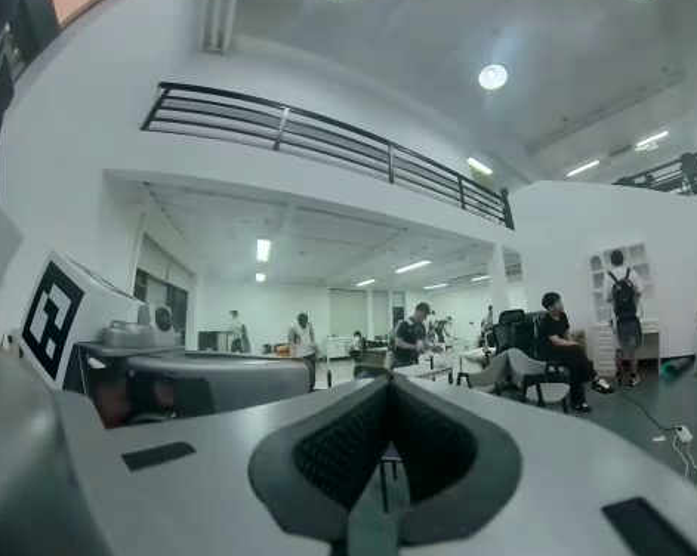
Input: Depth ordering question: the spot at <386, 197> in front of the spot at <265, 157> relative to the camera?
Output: No.
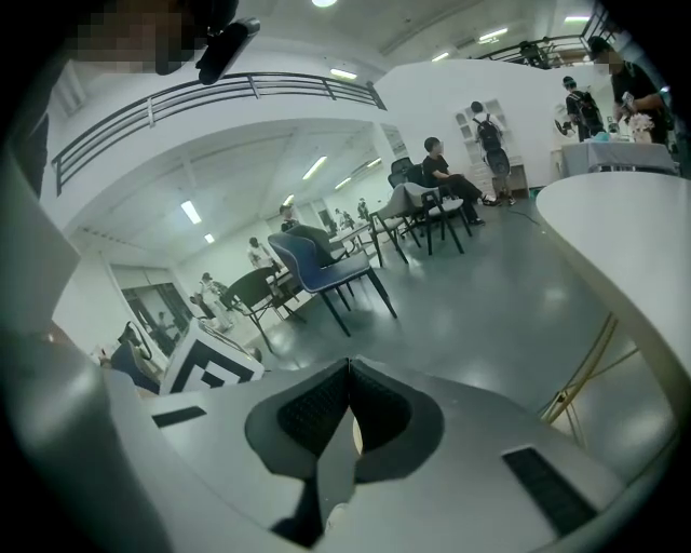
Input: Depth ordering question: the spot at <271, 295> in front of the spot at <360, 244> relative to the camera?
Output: Yes.
